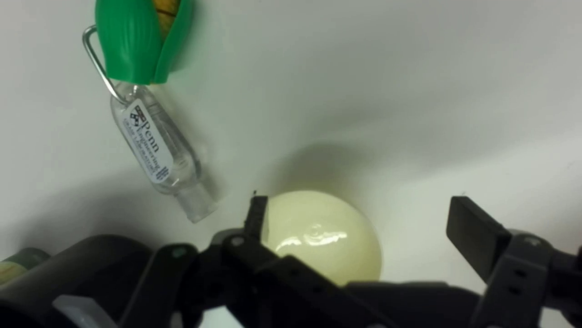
the cream bowl seen at 325,225 depth: 198 mm
the corn toy seen at 132,45 distance from lens: 172 mm
Distance (the spot at 236,53, the corn toy seen at 132,45): 57 mm
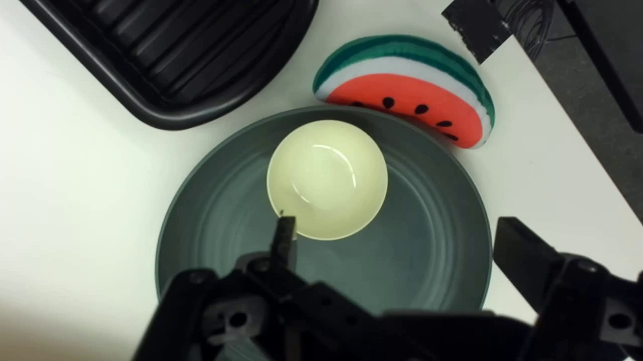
the small cream bowl seen at 326,176 depth: 274 mm
the plush watermelon slice seen at 417,95 distance from lens: 239 mm
Distance (the black ridged grill pan seen at 201,55, the small cream bowl seen at 326,176): 124 mm
